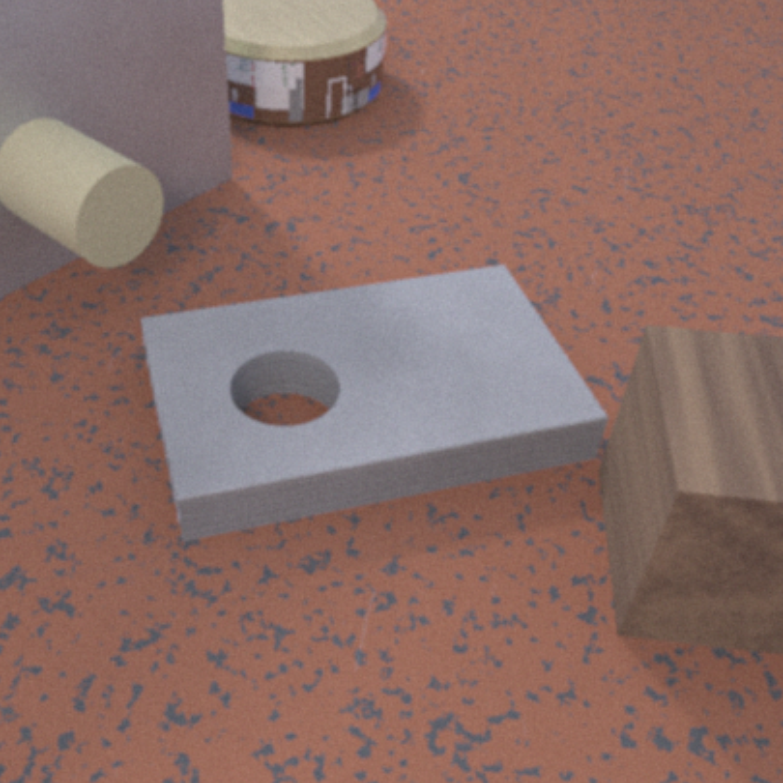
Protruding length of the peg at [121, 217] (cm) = 3.9 centimetres
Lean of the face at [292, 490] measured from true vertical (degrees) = 0 degrees
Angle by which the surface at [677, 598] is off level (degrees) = 90 degrees
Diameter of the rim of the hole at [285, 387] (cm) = 3.0 centimetres
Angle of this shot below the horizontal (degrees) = 43 degrees
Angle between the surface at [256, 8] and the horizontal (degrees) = 0 degrees
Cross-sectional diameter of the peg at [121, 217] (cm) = 3.2 centimetres
